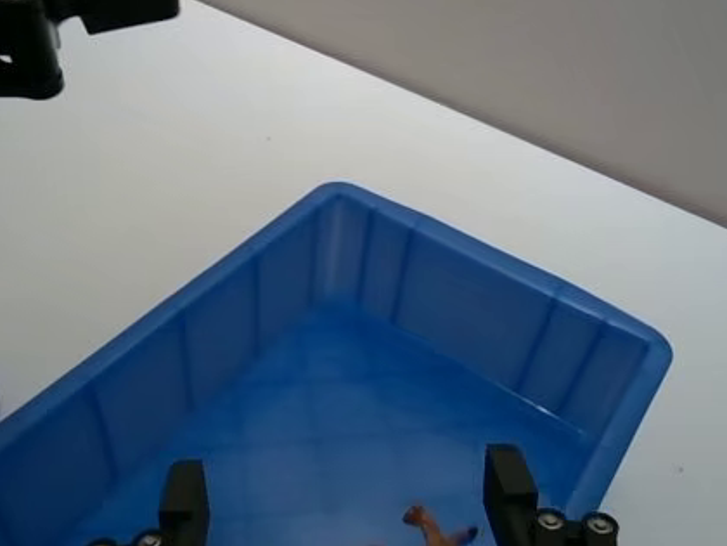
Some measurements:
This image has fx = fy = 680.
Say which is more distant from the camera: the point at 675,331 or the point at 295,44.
the point at 295,44
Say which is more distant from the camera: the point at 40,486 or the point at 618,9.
the point at 618,9
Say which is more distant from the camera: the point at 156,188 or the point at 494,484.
the point at 156,188
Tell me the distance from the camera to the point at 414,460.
32.0 cm
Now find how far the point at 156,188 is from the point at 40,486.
25.3 cm
